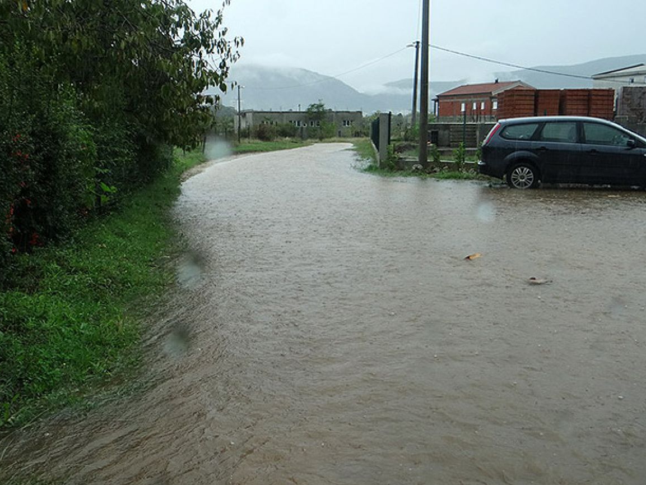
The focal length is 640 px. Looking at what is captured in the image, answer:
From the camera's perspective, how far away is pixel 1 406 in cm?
413

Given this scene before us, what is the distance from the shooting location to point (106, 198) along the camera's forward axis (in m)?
9.84

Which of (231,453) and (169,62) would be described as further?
(169,62)

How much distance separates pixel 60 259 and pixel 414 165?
49.0 feet

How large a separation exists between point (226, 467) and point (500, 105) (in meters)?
21.4

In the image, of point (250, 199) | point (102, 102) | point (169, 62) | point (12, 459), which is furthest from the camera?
point (250, 199)

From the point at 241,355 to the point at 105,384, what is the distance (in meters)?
1.06

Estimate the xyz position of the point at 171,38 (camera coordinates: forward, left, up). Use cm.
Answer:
(976, 233, 313)

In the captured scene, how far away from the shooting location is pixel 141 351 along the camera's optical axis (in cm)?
527

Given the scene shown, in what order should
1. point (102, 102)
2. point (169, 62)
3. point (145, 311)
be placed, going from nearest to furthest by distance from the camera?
point (145, 311)
point (169, 62)
point (102, 102)

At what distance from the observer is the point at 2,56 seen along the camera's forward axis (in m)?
6.75

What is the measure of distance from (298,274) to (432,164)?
13.5m

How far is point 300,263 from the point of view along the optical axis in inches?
325

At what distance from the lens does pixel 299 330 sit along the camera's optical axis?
567 cm

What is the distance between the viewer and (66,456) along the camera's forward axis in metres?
3.68

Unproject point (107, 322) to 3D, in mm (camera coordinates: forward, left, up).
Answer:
(5602, 1893, -700)

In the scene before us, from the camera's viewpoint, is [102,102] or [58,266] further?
[102,102]

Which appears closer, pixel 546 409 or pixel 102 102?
pixel 546 409

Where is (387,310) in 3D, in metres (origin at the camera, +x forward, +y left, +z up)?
(6.16, -0.62, -0.66)

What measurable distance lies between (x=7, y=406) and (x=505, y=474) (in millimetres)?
3083

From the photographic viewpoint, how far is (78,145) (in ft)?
26.7

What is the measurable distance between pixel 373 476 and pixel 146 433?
4.80 ft

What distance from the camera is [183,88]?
1000 cm
